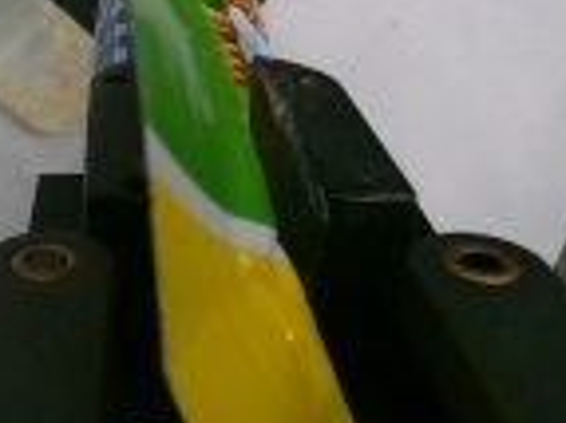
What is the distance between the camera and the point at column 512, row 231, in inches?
14 in

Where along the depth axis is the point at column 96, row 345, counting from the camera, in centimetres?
6 cm

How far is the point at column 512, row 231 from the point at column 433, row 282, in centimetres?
28 cm

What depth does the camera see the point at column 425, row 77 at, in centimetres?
34 cm

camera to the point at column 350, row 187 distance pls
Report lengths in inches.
3 in

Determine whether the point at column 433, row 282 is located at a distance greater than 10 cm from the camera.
nope

